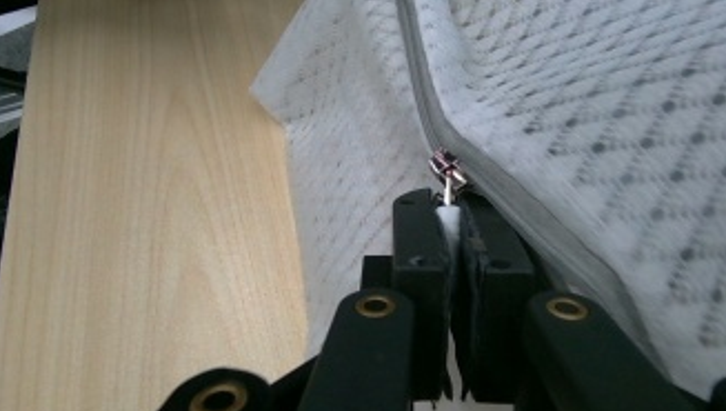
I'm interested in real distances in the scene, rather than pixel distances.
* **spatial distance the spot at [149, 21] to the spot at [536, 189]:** 22.6 cm
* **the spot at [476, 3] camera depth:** 12.3 cm
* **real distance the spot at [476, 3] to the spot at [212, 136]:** 11.8 cm
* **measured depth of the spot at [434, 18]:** 10.6 cm
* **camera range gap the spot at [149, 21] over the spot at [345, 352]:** 18.2 cm
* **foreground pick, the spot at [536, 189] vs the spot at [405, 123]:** The spot at [536, 189]
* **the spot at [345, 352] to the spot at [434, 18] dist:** 7.7 cm
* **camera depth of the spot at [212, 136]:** 19.6 cm
